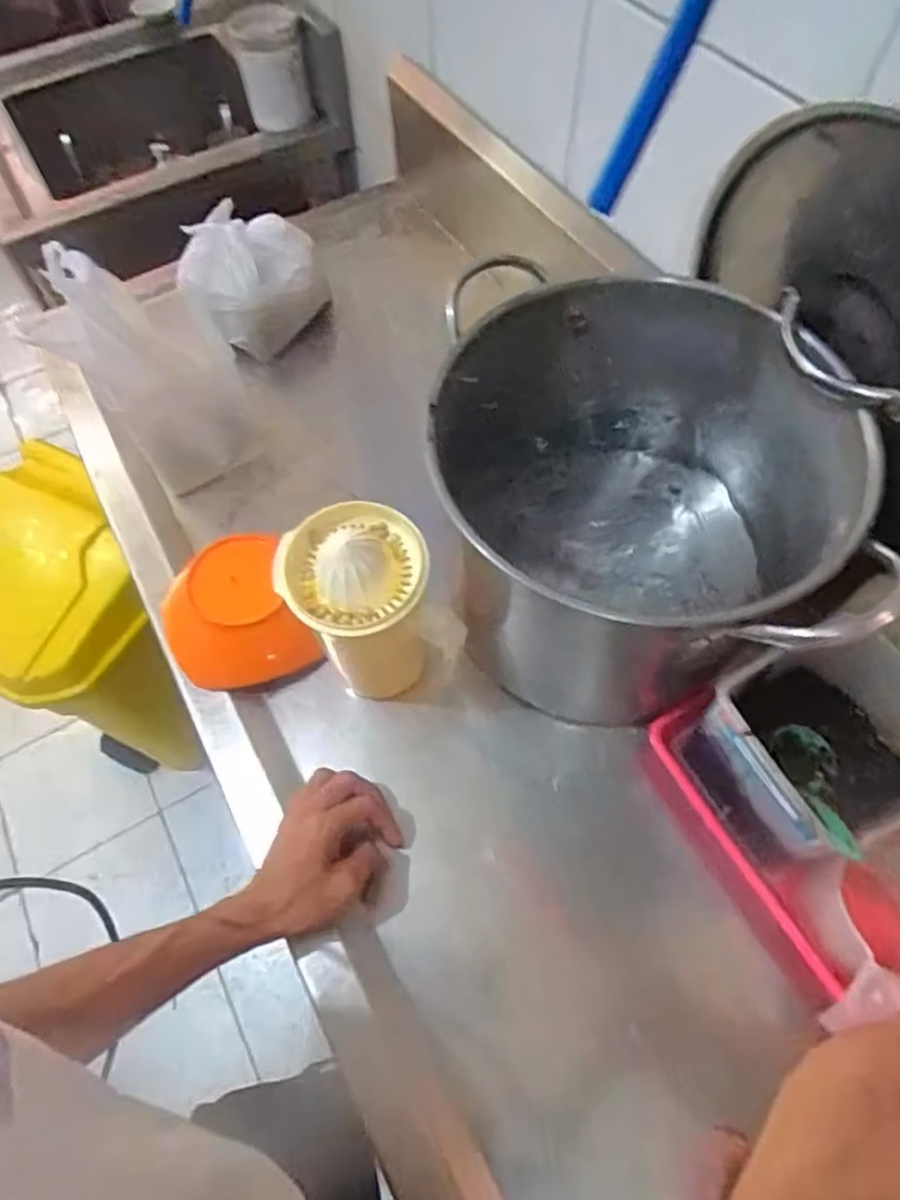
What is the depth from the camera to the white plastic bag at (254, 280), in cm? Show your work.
Opposite edges: (183, 227), (297, 337)
Actual span across the view ≈ 20.9 cm
Span in pixels = √((297 − 183)² + (337 − 227)²) = 158 px
Focal length ≈ 680 px
Depth = focal length × actual span / span in pixels = 680 × 20.9 / 158 = 89.9 cm
